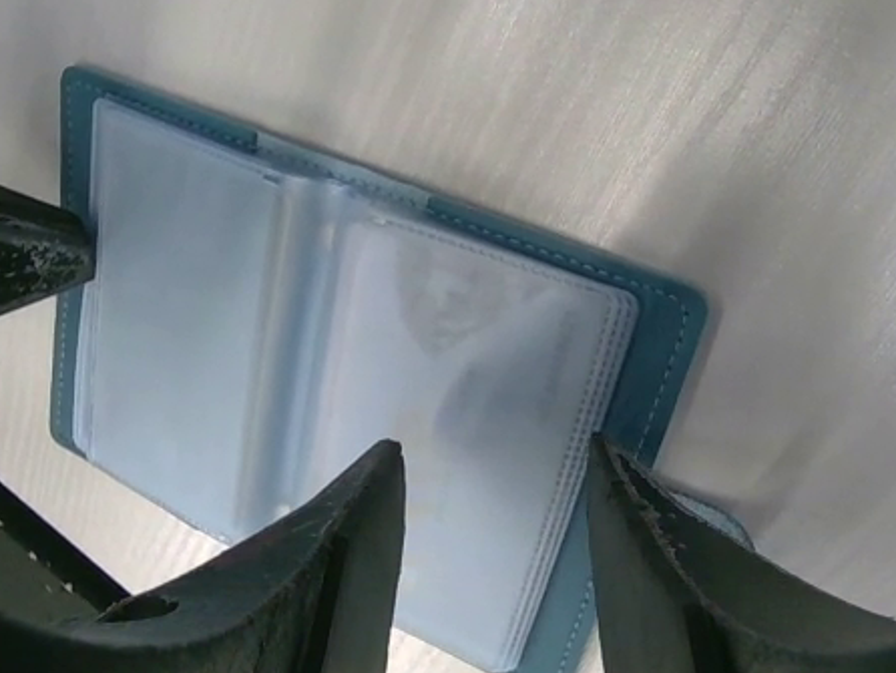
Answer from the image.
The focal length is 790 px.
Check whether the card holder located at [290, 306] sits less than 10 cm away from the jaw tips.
Yes.

